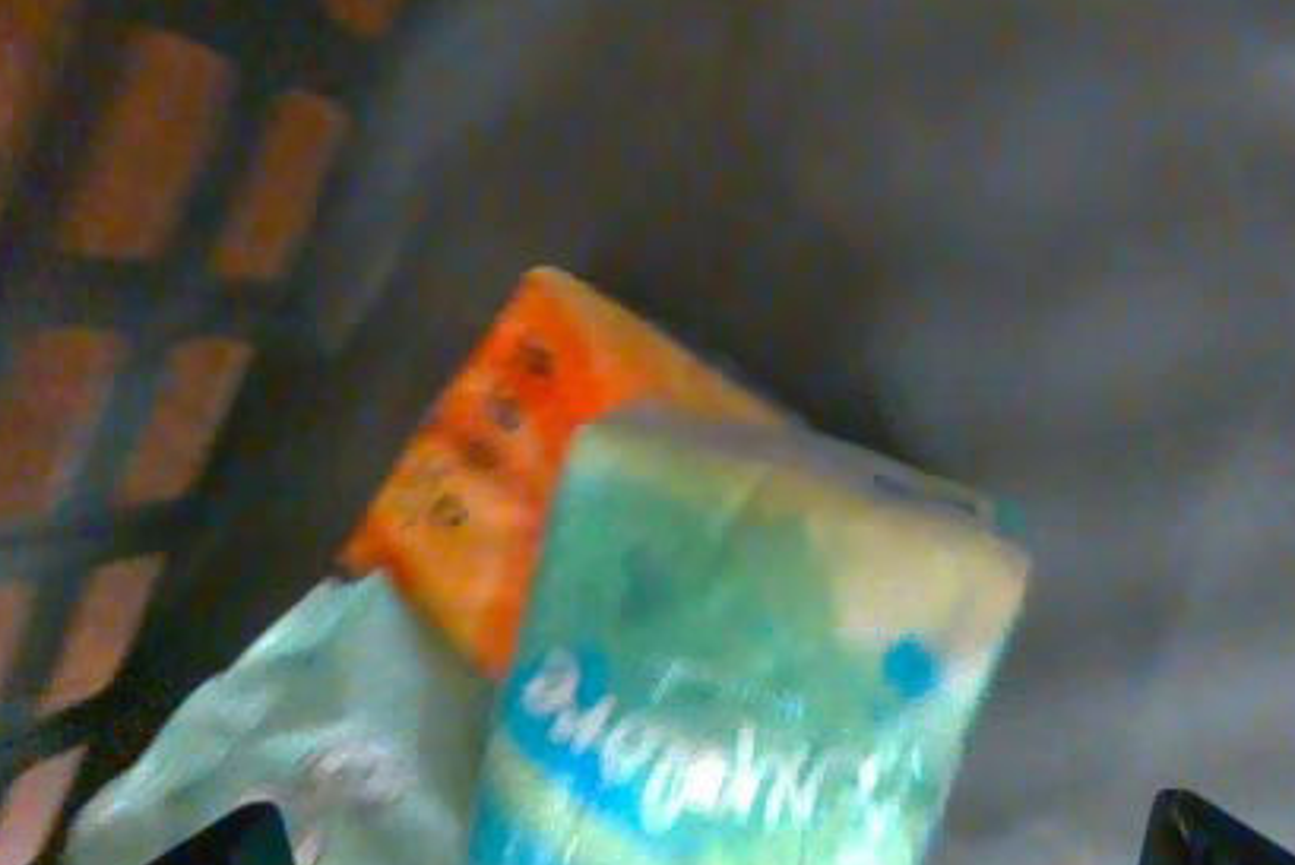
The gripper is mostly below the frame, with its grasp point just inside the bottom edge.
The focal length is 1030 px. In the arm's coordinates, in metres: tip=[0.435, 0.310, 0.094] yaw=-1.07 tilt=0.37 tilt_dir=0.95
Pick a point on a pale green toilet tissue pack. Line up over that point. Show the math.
Pale green toilet tissue pack: at (337, 727)
Spot straight below the gripper: (736, 799)
Offset right in the picture ≈ -0.057 m
Offset up in the picture ≈ -0.004 m
Picture right, in the arm's axes = (cos(yaw), sin(yaw)) = (cos(-1.07), sin(-1.07)) = (0.480, -0.877)
Picture up, in the arm's axes = (-sin(yaw), cos(yaw)) = (0.877, 0.480)
Move = offset right × picture right + offset up × picture up = -0.057 × (0.480, -0.877) + (-0.004) × (0.877, 0.480) = (-0.031, 0.048) m
New position = tip + move = (0.435, 0.310) + (-0.031, 0.048) = (0.404, 0.358) m
Distance to move = √((-0.031)² + 0.048²) = 0.057 m
Lined up before the move (within 0.02 m)? 0.057 ≥ 0.02, so no
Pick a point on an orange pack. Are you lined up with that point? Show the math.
Orange pack: at (571, 359)
Spot straight below the gripper: (736, 799)
Offset right in the picture ≈ -0.027 m
Offset up in the picture ≈ 0.045 m
Picture right, in the arm's axes = (cos(yaw), sin(yaw)) = (cos(-1.07), sin(-1.07)) = (0.480, -0.877)
Picture up, in the arm's axes = (-sin(yaw), cos(yaw)) = (0.877, 0.480)
Move = offset right × picture right + offset up × picture up = -0.027 × (0.480, -0.877) + 0.045 × (0.877, 0.480) = (0.027, 0.045) m
New position = tip + move = (0.435, 0.310) + (0.027, 0.045) = (0.462, 0.355) m
Distance to move = √(0.027² + 0.045²) = 0.052 m
Lined up (within 0.02 m)? 0.052 ≥ 0.02, so no
